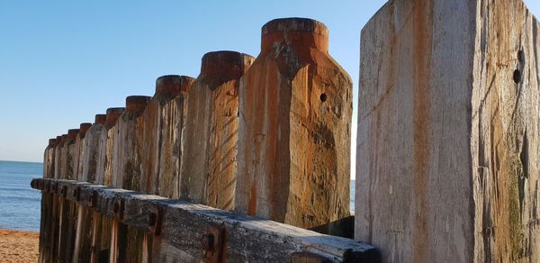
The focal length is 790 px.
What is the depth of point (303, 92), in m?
2.709
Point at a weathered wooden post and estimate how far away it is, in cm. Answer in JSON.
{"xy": [295, 130], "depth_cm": 269.6}
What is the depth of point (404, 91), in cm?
223.4
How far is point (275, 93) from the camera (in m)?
2.738
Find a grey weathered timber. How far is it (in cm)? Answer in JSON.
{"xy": [212, 131], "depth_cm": 339.3}
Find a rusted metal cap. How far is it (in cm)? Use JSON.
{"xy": [295, 33], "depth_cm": 281.4}
